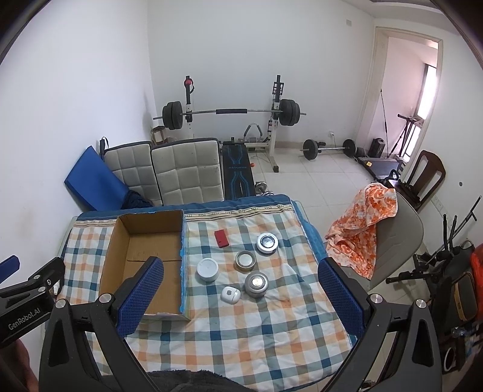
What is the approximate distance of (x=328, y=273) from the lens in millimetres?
95

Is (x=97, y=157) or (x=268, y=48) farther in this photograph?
(x=268, y=48)

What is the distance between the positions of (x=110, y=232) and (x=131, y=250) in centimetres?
16.4

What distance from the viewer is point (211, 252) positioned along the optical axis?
62.2cm

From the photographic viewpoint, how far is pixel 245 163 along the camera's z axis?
209.3 centimetres

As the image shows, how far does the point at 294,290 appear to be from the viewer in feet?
1.693

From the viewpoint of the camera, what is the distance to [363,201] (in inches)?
33.82

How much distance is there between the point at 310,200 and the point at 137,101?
220.5 centimetres

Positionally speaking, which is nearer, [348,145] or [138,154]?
[138,154]

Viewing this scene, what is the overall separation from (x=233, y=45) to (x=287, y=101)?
96.2 cm

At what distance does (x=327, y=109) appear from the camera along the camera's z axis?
7.500 feet

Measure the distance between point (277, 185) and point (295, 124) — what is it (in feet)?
3.497

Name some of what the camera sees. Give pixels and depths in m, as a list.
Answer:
- silver tin (256, 284): 0.512 m
- white round jar (207, 269): 0.548 m
- orange cloth (363, 232): 0.895 m
- small white case (230, 294): 0.511 m
- red flat case (221, 238): 0.662 m
- gold tin (245, 260): 0.590 m

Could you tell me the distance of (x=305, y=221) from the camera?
0.701 m

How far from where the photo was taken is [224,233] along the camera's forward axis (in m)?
0.678

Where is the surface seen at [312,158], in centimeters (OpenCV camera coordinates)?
(104.6, -65.2, 247.4)

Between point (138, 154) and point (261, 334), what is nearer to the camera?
point (261, 334)

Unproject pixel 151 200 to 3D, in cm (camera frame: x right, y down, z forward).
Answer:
(-64.6, -2.4, 124.6)
